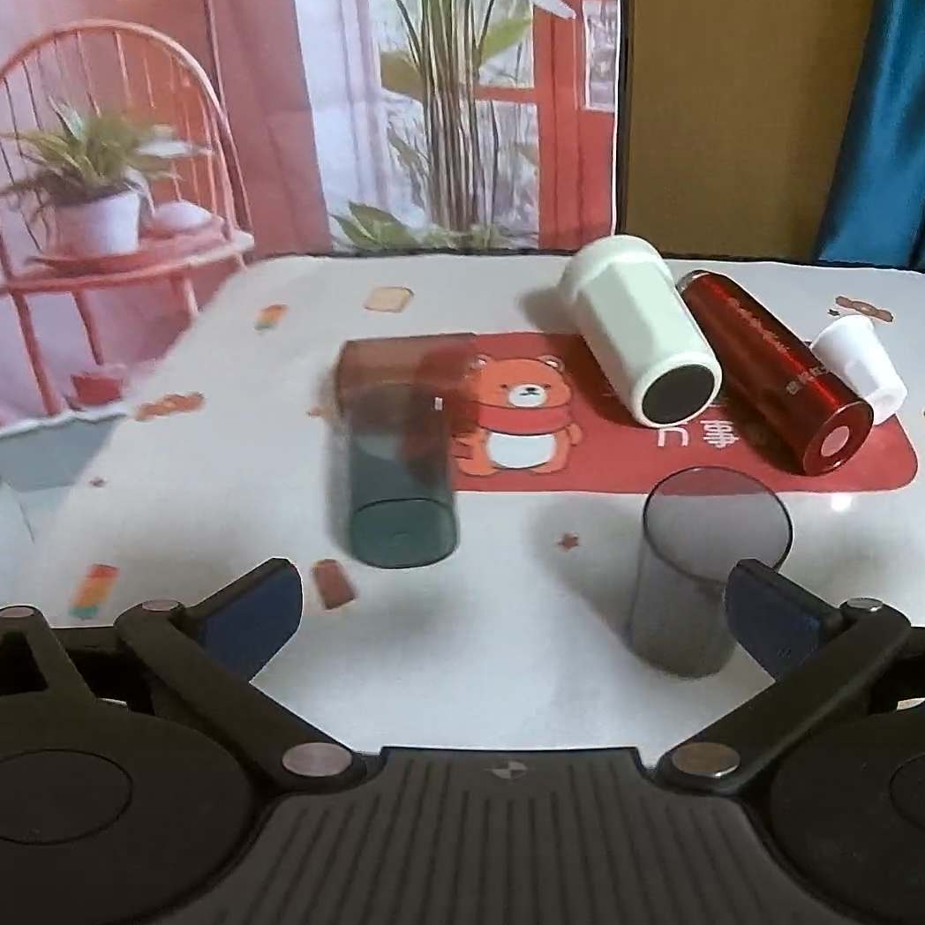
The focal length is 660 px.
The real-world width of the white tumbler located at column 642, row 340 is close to 7.5 cm.
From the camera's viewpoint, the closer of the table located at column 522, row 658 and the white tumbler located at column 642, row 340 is the table.
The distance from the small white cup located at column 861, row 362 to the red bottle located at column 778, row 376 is 7.8 cm.
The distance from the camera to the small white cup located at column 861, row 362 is 43.7 cm.
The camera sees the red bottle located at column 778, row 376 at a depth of 42.6 cm.
